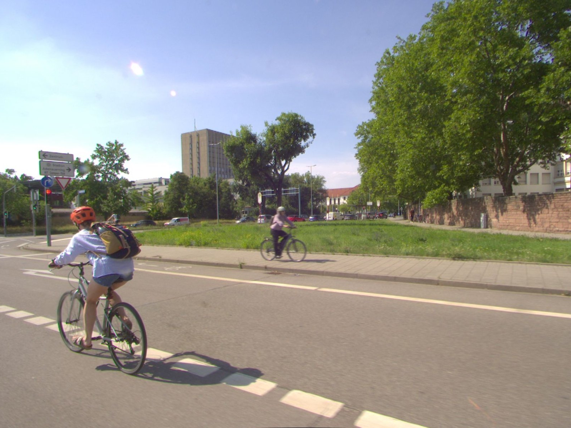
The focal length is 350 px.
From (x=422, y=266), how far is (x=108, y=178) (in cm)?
6654

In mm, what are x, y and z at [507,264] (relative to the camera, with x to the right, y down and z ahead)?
(6233, 1350, 9530)

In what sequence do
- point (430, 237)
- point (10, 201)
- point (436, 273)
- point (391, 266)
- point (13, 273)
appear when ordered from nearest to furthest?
point (436, 273) → point (391, 266) → point (13, 273) → point (430, 237) → point (10, 201)

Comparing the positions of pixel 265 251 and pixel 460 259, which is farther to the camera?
pixel 265 251

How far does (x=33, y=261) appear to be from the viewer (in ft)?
45.5

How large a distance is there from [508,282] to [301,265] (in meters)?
5.44

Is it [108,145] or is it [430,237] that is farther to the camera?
[108,145]

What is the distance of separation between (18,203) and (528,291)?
59454mm

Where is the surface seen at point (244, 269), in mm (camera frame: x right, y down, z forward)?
(-1243, 1669, 10885)

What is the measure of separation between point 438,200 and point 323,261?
26177 millimetres

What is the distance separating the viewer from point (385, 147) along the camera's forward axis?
40.2 m

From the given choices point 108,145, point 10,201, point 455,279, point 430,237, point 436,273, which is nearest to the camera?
point 455,279

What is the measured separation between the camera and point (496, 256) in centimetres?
1001

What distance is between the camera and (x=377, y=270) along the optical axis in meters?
9.32

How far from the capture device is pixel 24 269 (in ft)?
38.0

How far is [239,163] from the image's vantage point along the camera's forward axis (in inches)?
1361

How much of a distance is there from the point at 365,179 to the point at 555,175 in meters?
41.7

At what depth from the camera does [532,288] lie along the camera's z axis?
22.7 ft

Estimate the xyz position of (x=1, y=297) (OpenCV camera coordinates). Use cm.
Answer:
(-566, 161, 723)

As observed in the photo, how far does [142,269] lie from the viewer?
3603 millimetres

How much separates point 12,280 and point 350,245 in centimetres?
1068

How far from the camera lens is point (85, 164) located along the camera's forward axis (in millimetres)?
60875

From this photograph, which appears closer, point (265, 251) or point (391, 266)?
point (391, 266)
